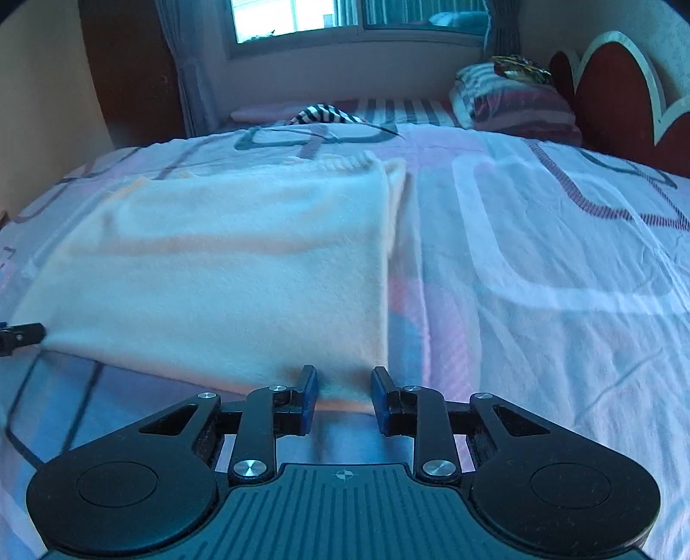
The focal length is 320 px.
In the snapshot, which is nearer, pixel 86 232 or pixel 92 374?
pixel 92 374

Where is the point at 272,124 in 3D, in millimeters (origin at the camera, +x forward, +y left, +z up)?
(1436, 366, 876)

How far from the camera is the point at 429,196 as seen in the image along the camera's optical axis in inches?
11.12

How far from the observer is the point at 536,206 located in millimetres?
266

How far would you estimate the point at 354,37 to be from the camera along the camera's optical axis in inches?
55.44

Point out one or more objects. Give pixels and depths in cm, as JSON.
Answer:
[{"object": "black-and-white striped cloth", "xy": [321, 114], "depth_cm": 85.4}]

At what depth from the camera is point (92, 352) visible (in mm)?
175

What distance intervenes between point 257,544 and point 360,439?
107 mm

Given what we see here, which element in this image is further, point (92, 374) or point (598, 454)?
point (92, 374)

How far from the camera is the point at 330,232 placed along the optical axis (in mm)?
234

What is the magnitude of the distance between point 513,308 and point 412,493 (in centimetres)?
16.6

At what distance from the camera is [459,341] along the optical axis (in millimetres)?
171

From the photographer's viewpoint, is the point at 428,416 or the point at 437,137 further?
the point at 437,137

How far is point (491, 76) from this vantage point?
106.7 cm

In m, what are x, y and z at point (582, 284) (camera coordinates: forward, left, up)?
(0.193, -0.178, 0.010)

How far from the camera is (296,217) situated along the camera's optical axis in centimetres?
25.2

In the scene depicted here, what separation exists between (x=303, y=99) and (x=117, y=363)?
1960 mm

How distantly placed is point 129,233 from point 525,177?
43.5cm
